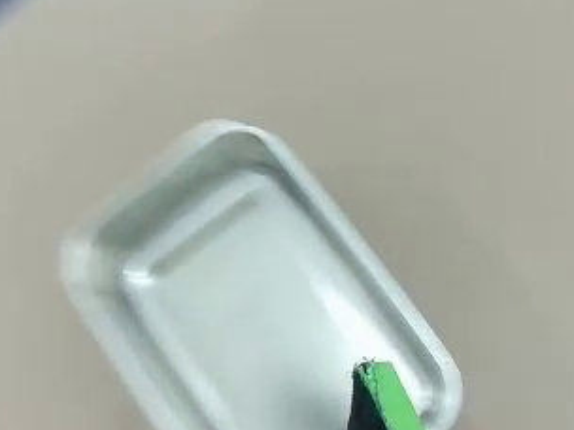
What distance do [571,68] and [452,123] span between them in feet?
0.265

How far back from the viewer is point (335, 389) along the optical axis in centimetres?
35.8

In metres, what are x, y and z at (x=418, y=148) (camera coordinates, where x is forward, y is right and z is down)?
(0.377, 0.074, -0.037)

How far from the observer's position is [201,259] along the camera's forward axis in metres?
0.383

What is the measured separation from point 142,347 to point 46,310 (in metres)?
0.072

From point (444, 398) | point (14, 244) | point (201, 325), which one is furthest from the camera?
point (14, 244)

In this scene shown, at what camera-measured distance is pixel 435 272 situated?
1.193 feet

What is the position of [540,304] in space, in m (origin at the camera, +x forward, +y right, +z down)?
(0.352, 0.138, 0.048)

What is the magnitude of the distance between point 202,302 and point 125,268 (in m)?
0.050

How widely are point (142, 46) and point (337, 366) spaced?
0.745ft

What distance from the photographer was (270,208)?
0.382 m

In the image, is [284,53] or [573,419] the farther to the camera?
[284,53]

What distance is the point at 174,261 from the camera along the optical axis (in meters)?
0.386

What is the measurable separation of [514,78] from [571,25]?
0.052 meters

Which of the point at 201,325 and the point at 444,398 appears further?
the point at 201,325

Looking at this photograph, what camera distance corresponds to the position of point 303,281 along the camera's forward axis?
0.372 m

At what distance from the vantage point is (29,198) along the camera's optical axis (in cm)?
40.8

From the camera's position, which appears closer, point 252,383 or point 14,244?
point 252,383

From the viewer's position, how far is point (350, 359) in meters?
0.361

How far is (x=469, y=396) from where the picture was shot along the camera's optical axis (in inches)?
13.72

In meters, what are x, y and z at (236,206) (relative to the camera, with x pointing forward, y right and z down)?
(0.384, -0.028, -0.005)

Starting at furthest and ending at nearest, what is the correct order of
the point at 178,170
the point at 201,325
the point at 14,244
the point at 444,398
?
1. the point at 14,244
2. the point at 201,325
3. the point at 178,170
4. the point at 444,398

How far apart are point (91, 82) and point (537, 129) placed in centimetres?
27.1
